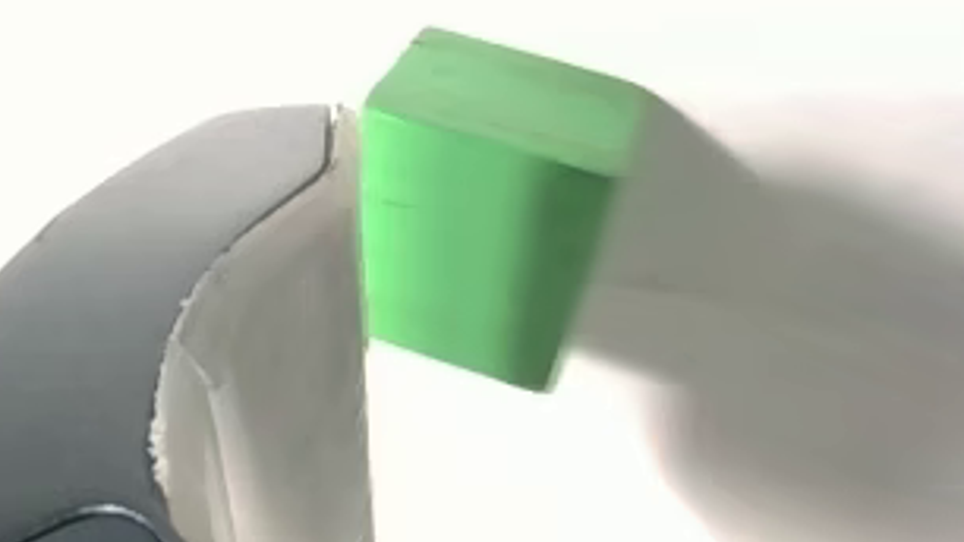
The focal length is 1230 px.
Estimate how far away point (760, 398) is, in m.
0.220
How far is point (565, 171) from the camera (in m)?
0.175
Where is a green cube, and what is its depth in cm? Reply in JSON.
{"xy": [499, 146], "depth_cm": 17.7}
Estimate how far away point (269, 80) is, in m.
0.221
